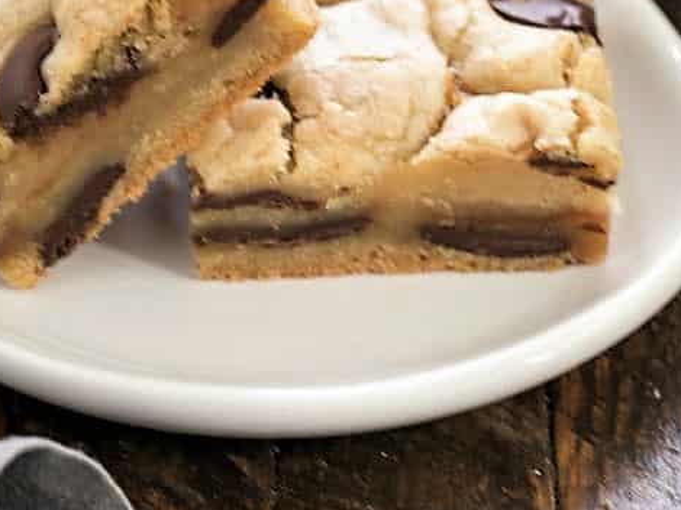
the chocolate chunk at column 283, row 232 longest dimension = 2.9 centimeters
the melted chocolate at column 494, row 241 longest visible dimension = 2.4 centimeters
depth to the cookie bar at column 99, row 25 = 39.3 centimeters
measured depth of the melted chocolate at column 494, row 241 = 41.5 centimeters
